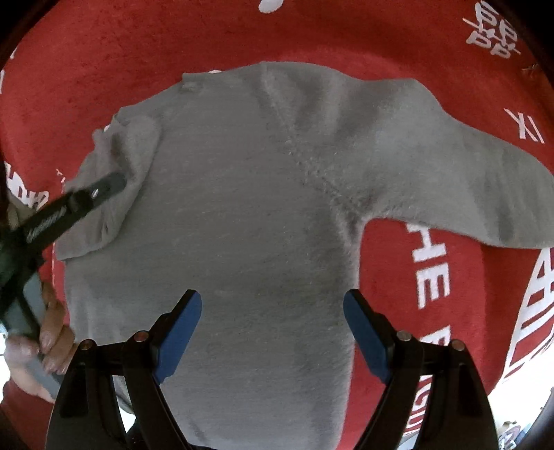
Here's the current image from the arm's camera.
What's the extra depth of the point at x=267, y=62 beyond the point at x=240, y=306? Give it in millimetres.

26 millimetres

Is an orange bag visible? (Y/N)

N

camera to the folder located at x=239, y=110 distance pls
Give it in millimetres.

not in view

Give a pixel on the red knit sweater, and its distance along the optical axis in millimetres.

not in view

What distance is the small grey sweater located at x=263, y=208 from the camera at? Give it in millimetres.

144 millimetres

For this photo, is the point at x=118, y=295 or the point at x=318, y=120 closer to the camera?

the point at x=318, y=120

